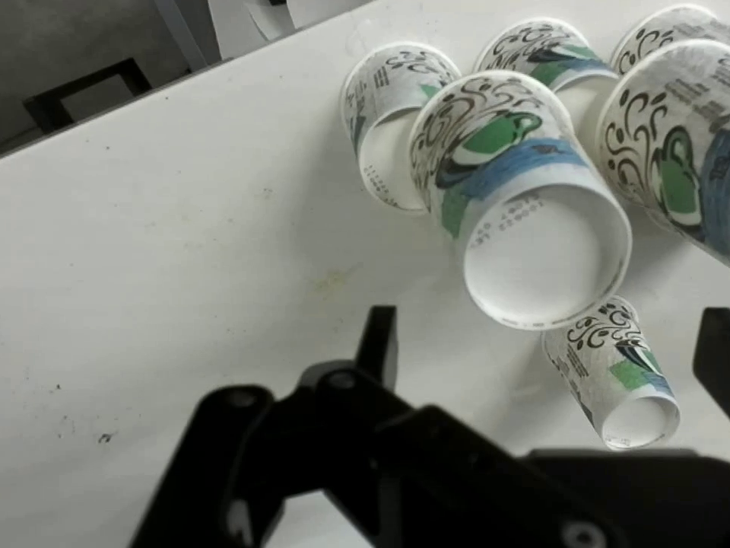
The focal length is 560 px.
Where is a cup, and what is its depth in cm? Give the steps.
Location: (525, 210)
Endpoints: (449, 238), (587, 159)
Apparent span = sqrt((587 - 449)**2 + (238 - 159)**2) = 159 px
Actual span ~ 5.8 cm
Depth = focal length * actual span / apparent span = 560 * 5.8 / 159 = 20.4 cm
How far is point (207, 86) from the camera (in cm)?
36.1
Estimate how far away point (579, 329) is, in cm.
45.5
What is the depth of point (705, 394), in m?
0.554
